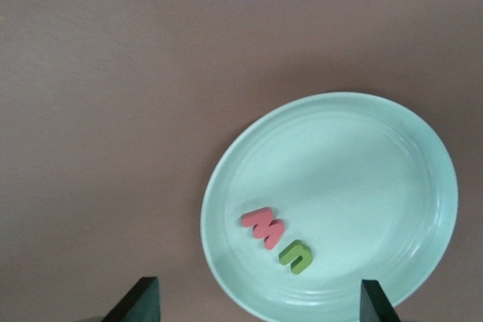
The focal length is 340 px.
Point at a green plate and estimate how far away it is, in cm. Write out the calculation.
Location: (397, 169)
Opposite edges: (208, 266), (448, 155)
Apparent size = √((448 − 208)² + (266 − 155)²) = 264 px
Physical size ≈ 19.4 cm
Distance = focal length × physical size / apparent size = 340 × 19.4 / 264 = 25.0 cm
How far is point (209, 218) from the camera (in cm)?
24.8
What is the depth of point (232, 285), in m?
0.267
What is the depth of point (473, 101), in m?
0.268
